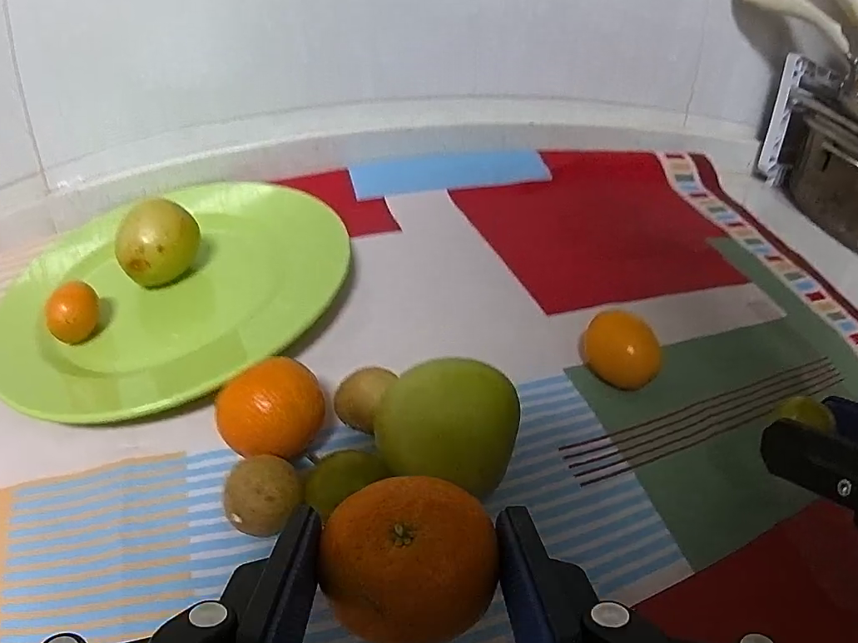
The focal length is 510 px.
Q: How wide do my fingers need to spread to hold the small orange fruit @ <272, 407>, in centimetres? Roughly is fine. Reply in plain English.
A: Close to 4 cm.
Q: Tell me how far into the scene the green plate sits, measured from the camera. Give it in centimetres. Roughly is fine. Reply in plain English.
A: I'd say 27 cm.
